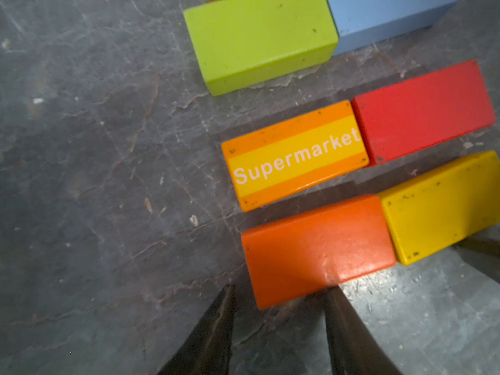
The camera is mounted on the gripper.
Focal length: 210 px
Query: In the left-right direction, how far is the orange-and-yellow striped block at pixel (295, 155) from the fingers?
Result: Right by 0.7 cm
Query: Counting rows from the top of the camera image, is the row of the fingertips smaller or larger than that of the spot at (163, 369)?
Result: Smaller
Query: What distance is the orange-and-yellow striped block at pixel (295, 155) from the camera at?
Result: 8.8 cm
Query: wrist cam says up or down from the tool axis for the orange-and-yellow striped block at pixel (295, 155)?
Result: Up
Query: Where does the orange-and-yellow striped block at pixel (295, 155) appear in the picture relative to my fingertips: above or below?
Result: Above
